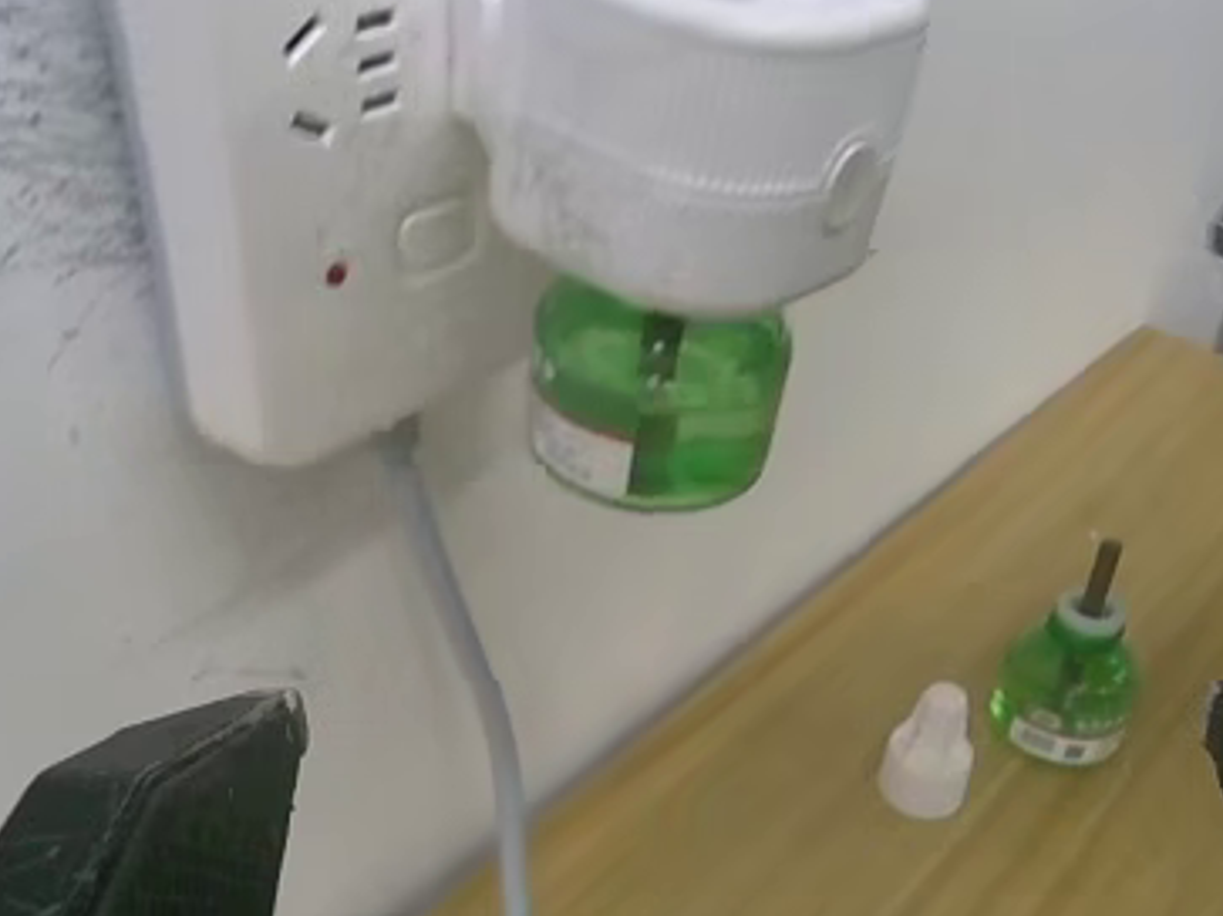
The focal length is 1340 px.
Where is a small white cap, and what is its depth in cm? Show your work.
Position in the image: (928, 762)
Endpoints: (887, 750), (971, 750)
Span in pixels = 971 - 887 = 84 px
Real span ≈ 2.4 cm
Depth = focal length × real span / span in pixels = 1340 × 2.4 / 84 = 38.3 cm
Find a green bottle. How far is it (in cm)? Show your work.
Position in the image: (658, 405)
Endpoints: (533, 382), (772, 421)
Span in pixels = √((772 - 533)² + (421 - 382)²) = 242 px
Real span ≈ 3.8 cm
Depth = focal length × real span / span in pixels = 1340 × 3.8 / 242 = 21.0 cm
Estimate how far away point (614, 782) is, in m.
0.397
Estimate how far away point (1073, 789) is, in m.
0.405
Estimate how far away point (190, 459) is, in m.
0.234
